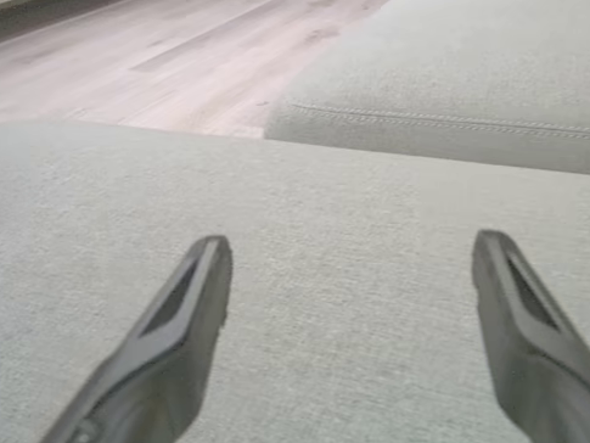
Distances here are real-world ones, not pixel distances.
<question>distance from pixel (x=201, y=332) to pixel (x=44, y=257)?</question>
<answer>26.6 cm</answer>
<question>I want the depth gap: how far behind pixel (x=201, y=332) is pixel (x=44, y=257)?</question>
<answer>23.8 cm</answer>
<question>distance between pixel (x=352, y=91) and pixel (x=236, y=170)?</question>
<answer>24.9 cm</answer>
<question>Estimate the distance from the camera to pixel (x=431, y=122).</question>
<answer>56.9 cm</answer>
